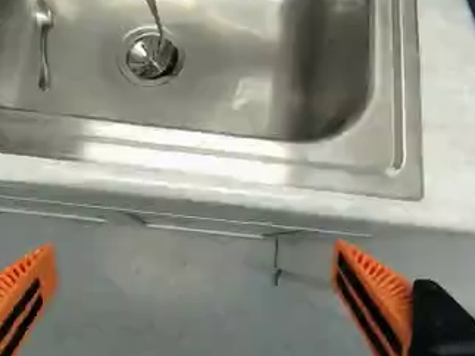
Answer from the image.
What is the distance between the camera and the round drain at (150, 61)?
=> 23.0 in
Find the true width of the round drain at (150, 61).
=> 4.1 in
